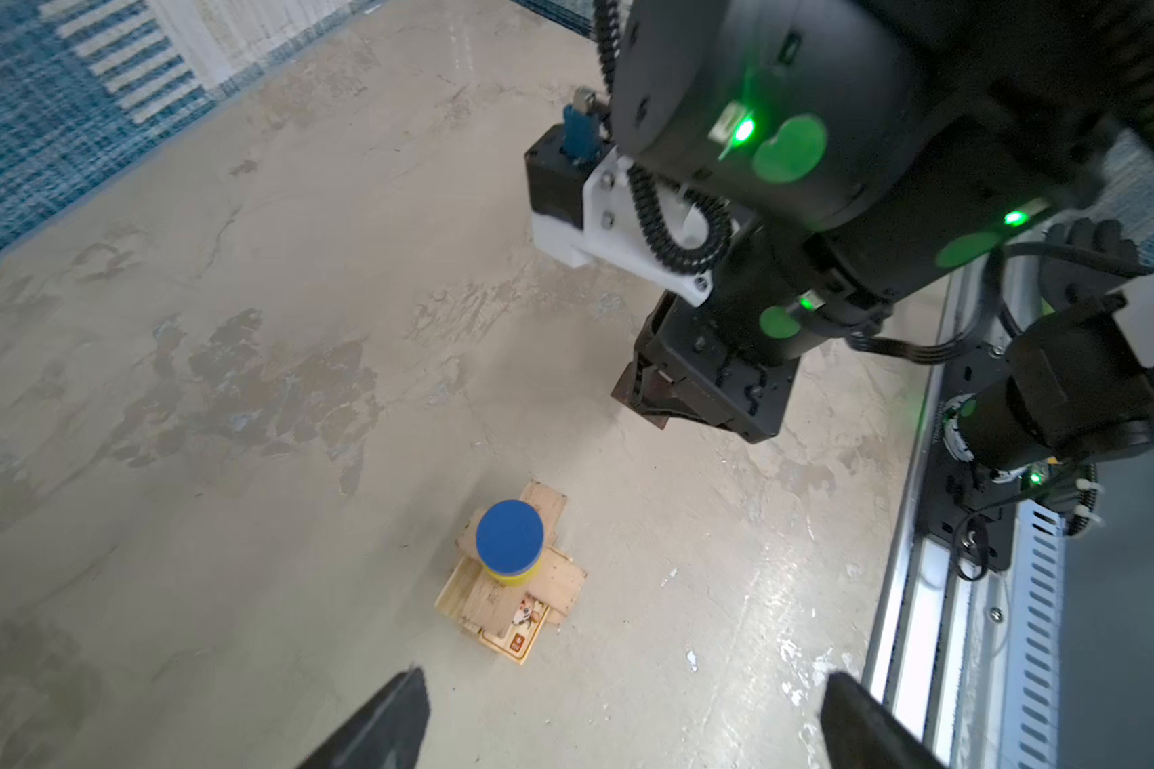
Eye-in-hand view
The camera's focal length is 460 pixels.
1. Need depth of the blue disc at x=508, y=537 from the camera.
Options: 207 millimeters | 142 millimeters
207 millimeters
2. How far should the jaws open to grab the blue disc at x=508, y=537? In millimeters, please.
30 millimeters
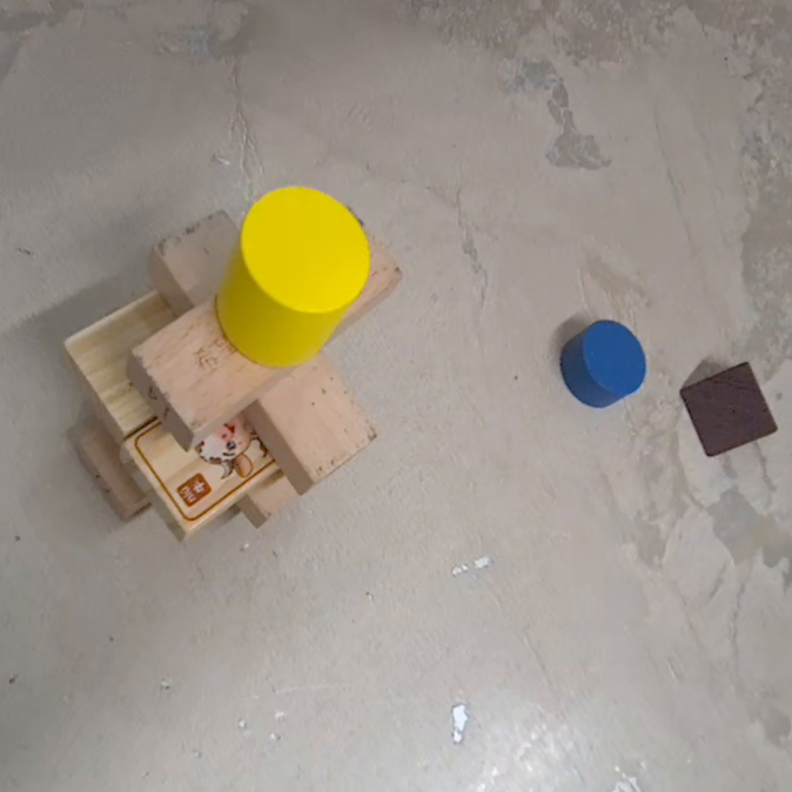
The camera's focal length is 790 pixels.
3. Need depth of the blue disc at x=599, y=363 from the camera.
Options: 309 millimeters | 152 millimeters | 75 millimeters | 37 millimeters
309 millimeters
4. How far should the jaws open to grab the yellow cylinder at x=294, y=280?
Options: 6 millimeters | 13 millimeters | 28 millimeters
28 millimeters
